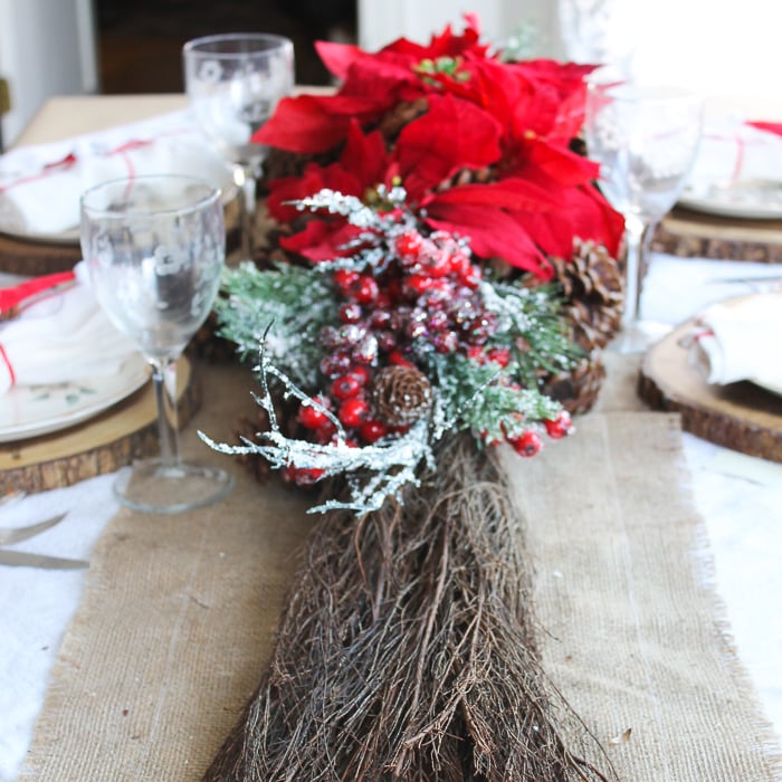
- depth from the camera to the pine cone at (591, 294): 102.0 centimeters
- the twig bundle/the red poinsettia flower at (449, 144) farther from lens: the red poinsettia flower
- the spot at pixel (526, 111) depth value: 102.3 centimeters
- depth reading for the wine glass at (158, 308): 90.6 centimeters
